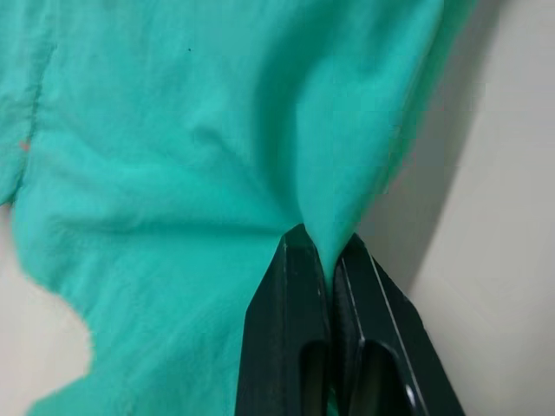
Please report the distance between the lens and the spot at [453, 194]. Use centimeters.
8.3 cm
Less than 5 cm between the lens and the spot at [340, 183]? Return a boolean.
false
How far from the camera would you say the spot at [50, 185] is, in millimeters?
160 mm
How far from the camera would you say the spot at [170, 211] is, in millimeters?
116 mm
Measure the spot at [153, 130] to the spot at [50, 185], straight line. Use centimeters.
7.3 cm
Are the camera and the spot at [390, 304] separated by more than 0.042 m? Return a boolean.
true
